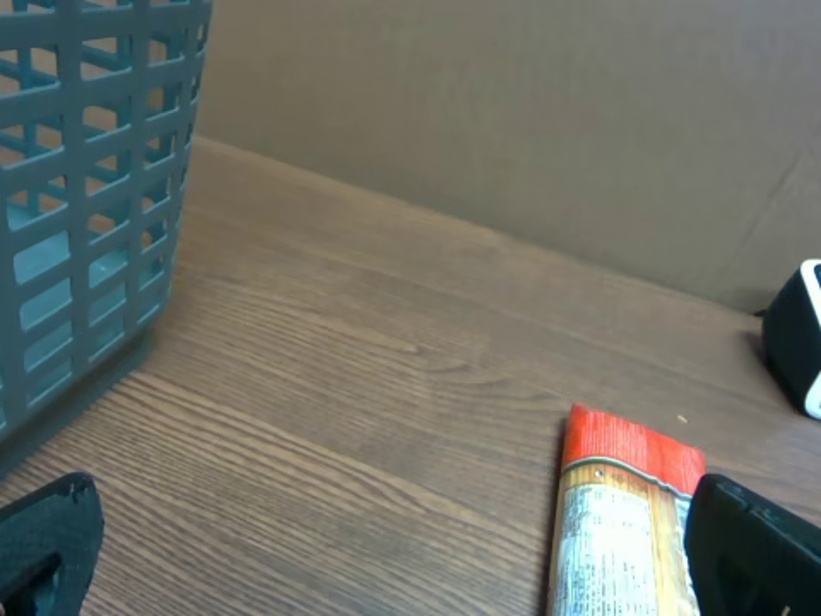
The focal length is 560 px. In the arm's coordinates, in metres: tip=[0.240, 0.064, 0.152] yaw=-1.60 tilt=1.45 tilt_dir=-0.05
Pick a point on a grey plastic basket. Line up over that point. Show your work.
Grey plastic basket: pixel (16, 101)
Spot straight below the gripper: below the picture
Offset right in the picture ≈ -0.119 m
Offset up in the picture ≈ 0.115 m
Picture right, in the arm's axes = (cos(yaw), sin(yaw)) = (cos(-1.60), sin(-1.60)) = (-0.029, -1.000)
Picture up, in the arm's axes = (-sin(yaw), cos(yaw)) = (1.000, -0.029)
Move = offset right × picture right + offset up × picture up = -0.119 × (-0.029, -1.000) + 0.115 × (1.000, -0.029) = (0.118, 0.116) m
New position = tip + move = (0.240, 0.064) + (0.118, 0.116) = (0.358, 0.180) m
Length of the move = √(0.118² + 0.116²) = 0.165 m
Lined up to begin with (within 0.02 m)? 0.165 ≥ 0.02, so no
